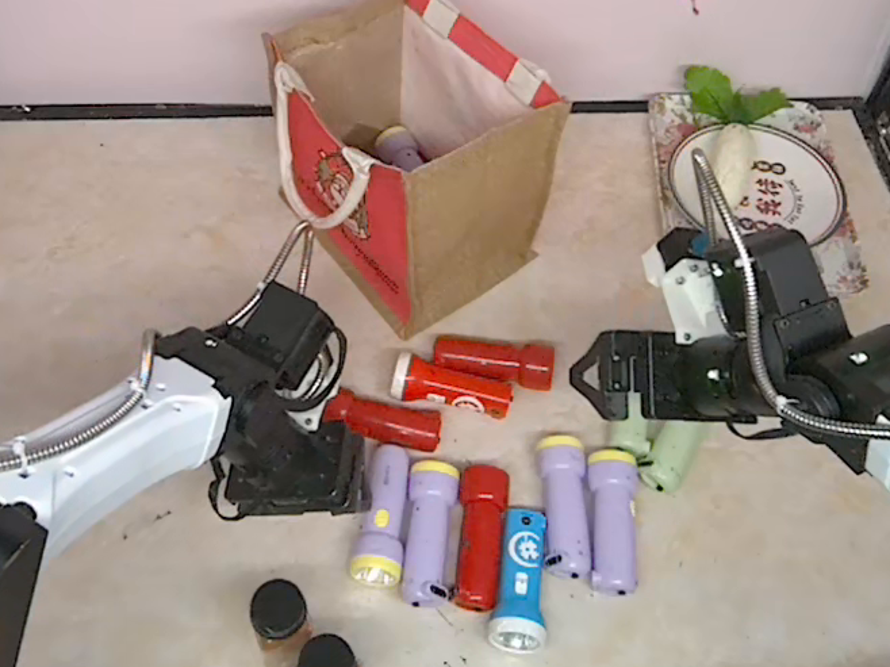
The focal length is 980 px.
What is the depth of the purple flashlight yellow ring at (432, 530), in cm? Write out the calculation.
Actual size ~ 12.2 cm
Opposite edges: (432, 460), (432, 601)
Apparent size = 601 - 460 = 141 px
Depth = focal length * actual size / apparent size = 980 * 12.2 / 141 = 84.8 cm
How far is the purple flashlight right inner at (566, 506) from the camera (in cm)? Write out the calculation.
Actual size ~ 12.8 cm
Opposite edges: (558, 432), (574, 580)
Apparent size = sqrt((574 - 558)**2 + (580 - 432)**2) = 149 px
Depth = focal length * actual size / apparent size = 980 * 12.8 / 149 = 84.2 cm
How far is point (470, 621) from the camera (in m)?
0.84
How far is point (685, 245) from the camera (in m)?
0.76
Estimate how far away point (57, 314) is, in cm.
104.7
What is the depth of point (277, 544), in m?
0.89
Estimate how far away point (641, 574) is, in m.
0.86
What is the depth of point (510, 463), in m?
0.94
